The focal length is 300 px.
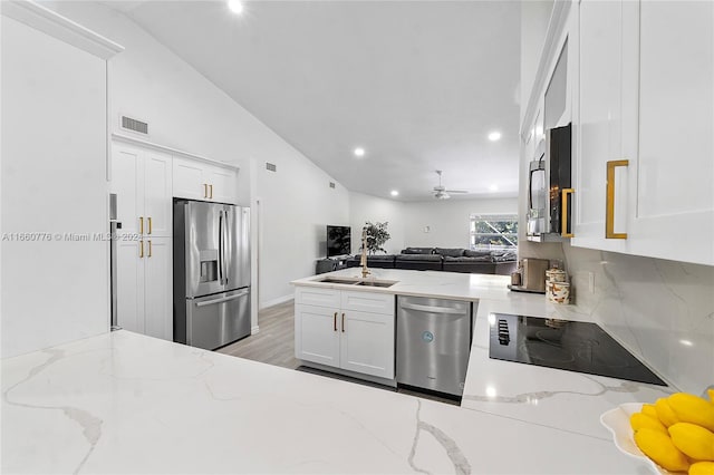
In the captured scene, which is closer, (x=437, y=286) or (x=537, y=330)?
(x=537, y=330)

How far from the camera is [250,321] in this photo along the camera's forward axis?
155 inches

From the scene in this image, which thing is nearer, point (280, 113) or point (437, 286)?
point (437, 286)

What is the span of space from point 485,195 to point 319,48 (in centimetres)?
734

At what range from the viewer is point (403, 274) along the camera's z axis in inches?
127

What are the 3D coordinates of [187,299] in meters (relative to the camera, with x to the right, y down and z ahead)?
(-1.81, 0.66, 3.22)

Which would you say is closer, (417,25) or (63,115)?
(63,115)

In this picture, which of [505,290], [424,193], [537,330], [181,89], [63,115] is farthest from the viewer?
[424,193]

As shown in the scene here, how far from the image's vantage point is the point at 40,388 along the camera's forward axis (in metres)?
0.73

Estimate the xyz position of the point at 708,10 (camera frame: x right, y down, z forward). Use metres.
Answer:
(0.44, -0.28, 0.37)

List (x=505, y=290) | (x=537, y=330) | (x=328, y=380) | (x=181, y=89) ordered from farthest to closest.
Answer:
(x=181, y=89), (x=505, y=290), (x=537, y=330), (x=328, y=380)

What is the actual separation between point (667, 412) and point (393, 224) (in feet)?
33.7

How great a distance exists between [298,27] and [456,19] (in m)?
1.70

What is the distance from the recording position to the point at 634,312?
1105mm

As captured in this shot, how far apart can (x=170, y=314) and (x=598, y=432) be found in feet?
12.1

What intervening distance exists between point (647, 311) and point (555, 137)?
2.17 feet

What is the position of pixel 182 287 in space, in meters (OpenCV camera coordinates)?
(-1.89, 0.54, 3.26)

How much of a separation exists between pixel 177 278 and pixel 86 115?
2642 mm

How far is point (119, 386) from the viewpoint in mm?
741

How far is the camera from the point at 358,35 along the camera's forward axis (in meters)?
3.35

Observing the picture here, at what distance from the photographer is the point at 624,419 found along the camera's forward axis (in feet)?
1.86

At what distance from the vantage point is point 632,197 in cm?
55

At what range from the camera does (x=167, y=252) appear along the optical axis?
3.29 m
